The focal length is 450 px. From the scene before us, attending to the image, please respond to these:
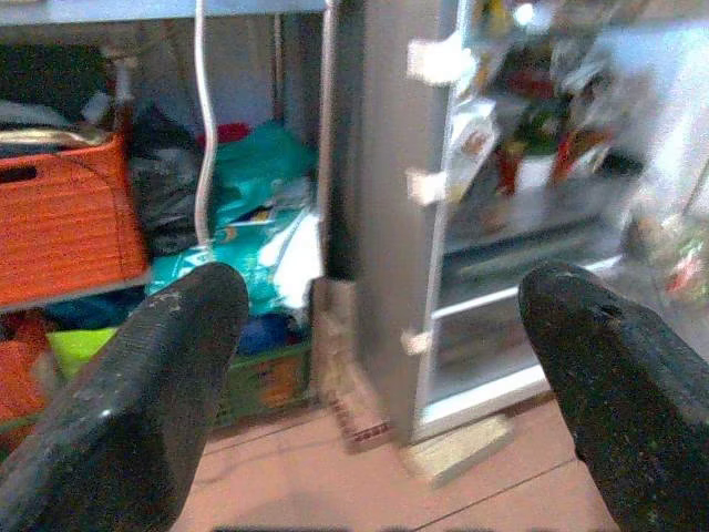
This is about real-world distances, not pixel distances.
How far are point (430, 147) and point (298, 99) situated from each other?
0.487m

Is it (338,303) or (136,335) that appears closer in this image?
(136,335)

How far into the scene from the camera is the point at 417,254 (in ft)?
1.931

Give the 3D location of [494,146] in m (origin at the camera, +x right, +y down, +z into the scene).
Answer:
(0.229, -0.200, 0.748)

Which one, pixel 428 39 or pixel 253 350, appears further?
pixel 253 350

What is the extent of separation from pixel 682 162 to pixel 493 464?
642mm

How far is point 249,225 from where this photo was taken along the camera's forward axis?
2.306 feet

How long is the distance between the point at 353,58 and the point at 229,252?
12.59 inches

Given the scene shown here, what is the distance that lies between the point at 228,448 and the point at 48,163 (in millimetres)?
638

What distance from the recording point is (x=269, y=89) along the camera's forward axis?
0.891 meters

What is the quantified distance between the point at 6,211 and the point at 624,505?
2.095 ft

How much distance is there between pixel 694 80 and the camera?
703 millimetres

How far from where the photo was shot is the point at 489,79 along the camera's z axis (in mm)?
822

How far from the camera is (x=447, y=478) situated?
845 mm

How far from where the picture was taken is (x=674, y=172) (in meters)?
0.758

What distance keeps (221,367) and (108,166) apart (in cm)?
53.6

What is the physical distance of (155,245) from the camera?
0.629 m

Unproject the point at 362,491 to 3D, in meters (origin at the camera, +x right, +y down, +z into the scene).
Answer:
(0.009, 0.422, 0.841)

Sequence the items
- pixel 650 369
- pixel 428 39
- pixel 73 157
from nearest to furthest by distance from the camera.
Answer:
pixel 650 369, pixel 428 39, pixel 73 157

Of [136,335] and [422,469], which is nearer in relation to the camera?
[136,335]

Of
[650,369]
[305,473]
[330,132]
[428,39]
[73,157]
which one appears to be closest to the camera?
[650,369]

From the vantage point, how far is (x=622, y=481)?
0.222 ft

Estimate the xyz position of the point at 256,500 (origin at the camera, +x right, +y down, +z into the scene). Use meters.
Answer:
(-0.188, 0.433, 0.829)
